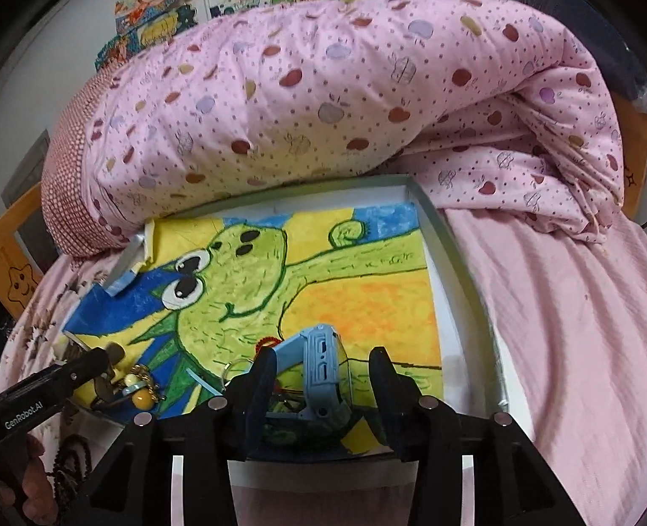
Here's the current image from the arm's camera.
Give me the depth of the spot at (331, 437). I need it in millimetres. 113
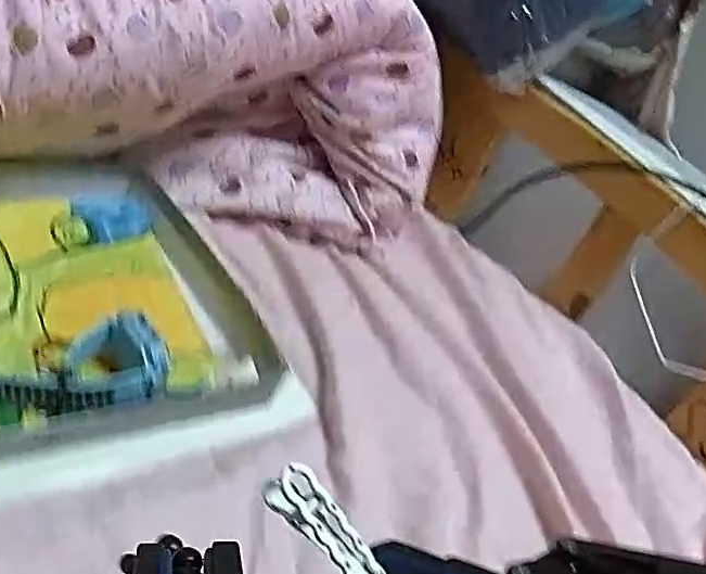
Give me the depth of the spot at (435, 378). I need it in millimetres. 525
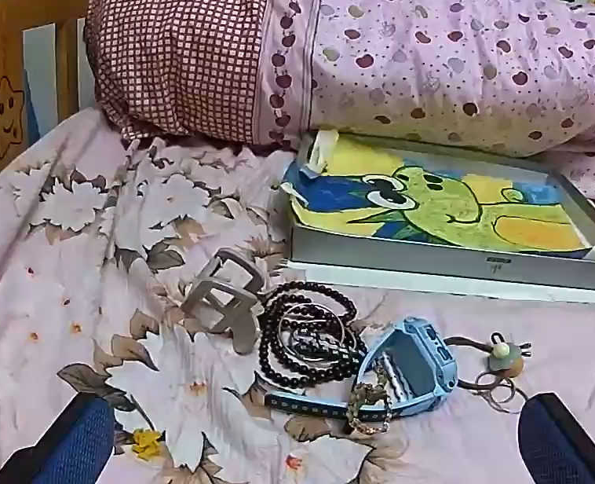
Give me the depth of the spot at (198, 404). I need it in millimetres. 262
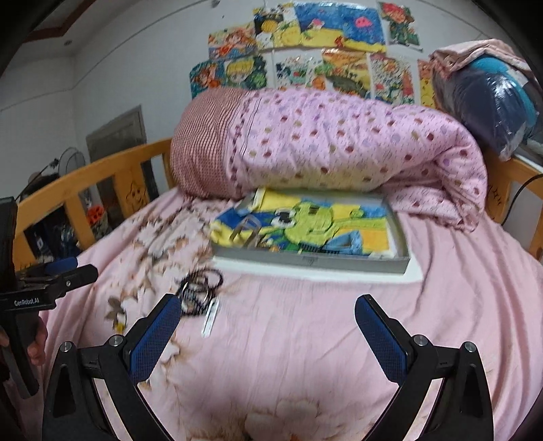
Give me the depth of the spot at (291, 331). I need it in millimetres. 233
